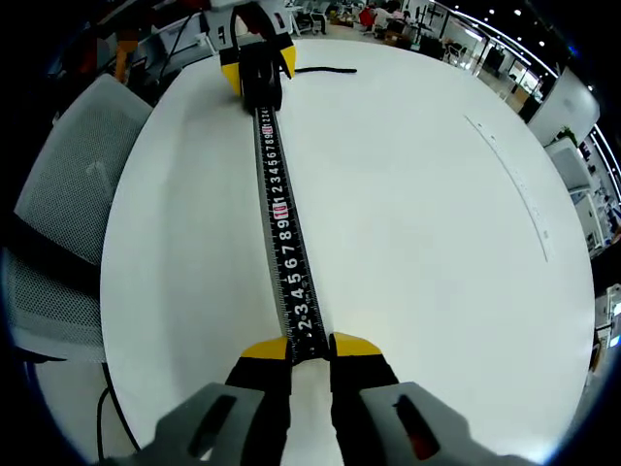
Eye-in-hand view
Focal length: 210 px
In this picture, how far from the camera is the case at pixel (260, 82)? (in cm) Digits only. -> 17.1
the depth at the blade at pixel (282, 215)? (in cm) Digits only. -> 14.7
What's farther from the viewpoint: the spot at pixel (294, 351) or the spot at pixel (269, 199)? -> spot at pixel (269, 199)
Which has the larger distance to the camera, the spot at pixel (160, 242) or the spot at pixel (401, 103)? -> spot at pixel (401, 103)
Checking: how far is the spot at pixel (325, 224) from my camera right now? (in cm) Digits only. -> 15.6
